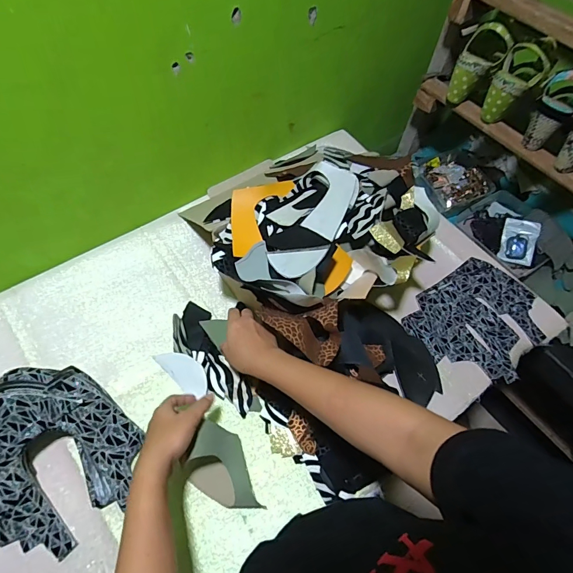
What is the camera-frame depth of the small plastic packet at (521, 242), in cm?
84.4
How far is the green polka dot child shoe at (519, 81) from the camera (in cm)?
72.4
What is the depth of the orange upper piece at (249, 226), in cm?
60.9
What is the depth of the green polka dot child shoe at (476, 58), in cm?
75.0
